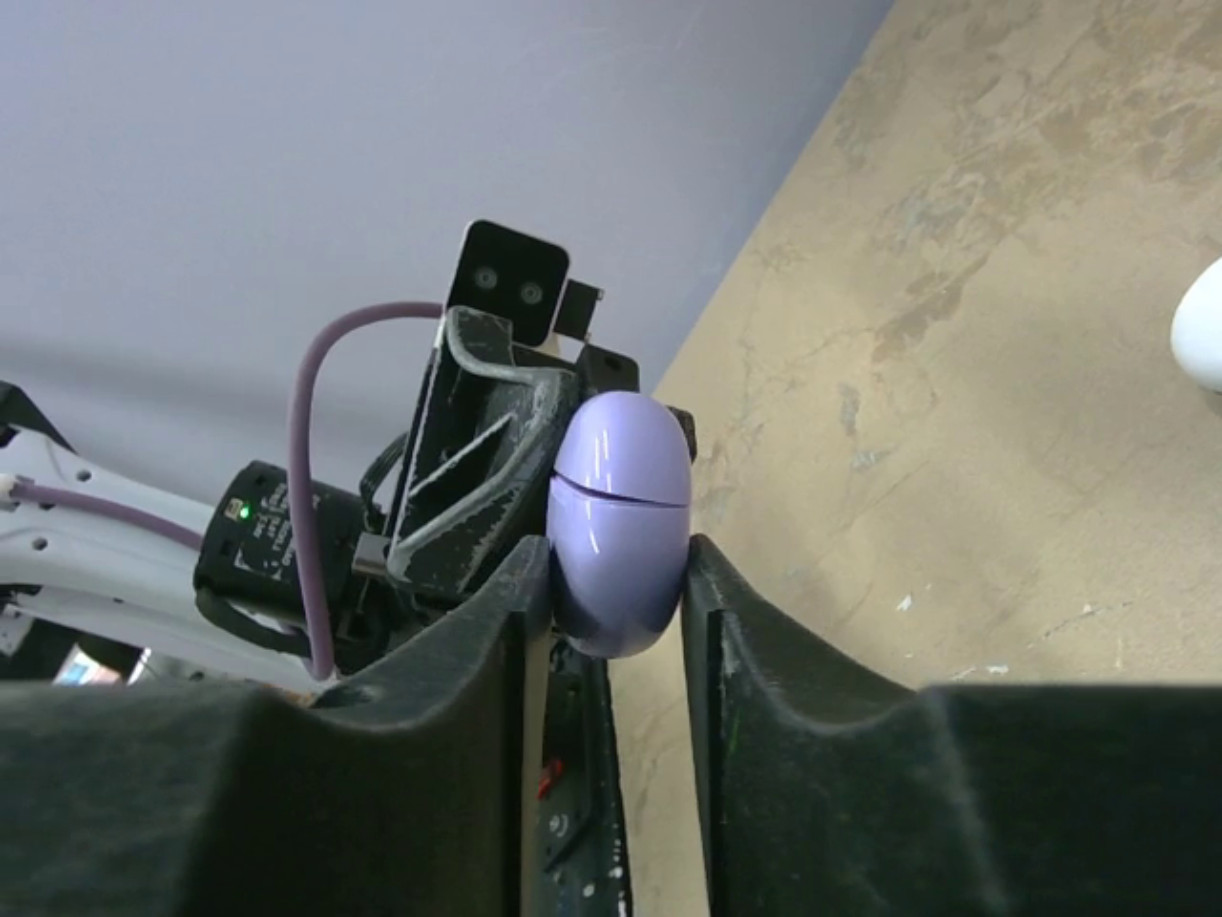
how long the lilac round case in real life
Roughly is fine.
Roughly 0.05 m at its longest.

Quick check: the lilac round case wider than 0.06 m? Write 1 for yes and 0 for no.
0

